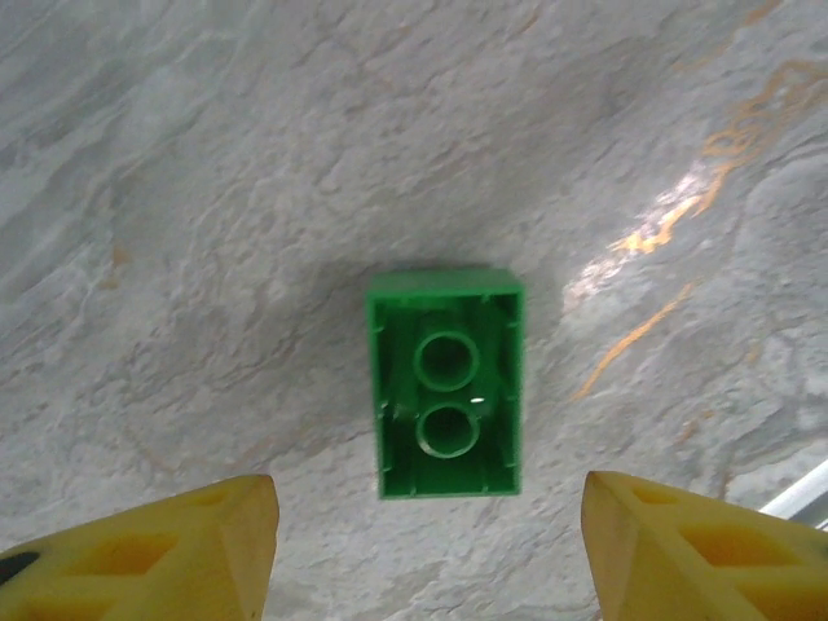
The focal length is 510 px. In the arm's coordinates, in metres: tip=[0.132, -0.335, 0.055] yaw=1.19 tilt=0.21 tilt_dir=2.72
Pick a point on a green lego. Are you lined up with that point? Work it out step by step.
Green lego: pixel (444, 326)
Going straight down, the gripper lands at: (426, 444)
Error right in the picture ≈ 0.004 m
Error up in the picture ≈ 0.027 m
Picture right, in the arm's axes = (cos(yaw), sin(yaw)) = (cos(1.19), sin(1.19)) = (0.372, 0.928)
Picture up, in the arm's axes = (-sin(yaw), cos(yaw)) = (-0.928, 0.372)
Move = error right × picture right + error up × picture up = 0.004 × (0.372, 0.928) + 0.027 × (-0.928, 0.372) = (-0.024, 0.014) m
New position = tip + move = (0.132, -0.335) + (-0.024, 0.014) = (0.108, -0.321) m
Length of the move = √((-0.024)² + 0.014²) = 0.028 m
Lined up (within 0.02 m)? 0.028 ≥ 0.02, so no
